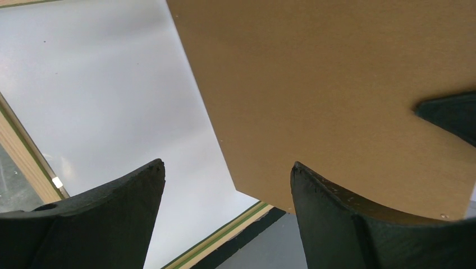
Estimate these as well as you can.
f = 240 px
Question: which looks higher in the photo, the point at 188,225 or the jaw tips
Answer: The jaw tips are higher in the photo.

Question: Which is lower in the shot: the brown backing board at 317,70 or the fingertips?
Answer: The fingertips are lower in the shot.

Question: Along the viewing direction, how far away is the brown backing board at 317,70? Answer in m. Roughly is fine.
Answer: 0.22 meters.

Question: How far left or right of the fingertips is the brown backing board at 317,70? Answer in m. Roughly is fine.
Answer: Estimate: 0.08 meters right.

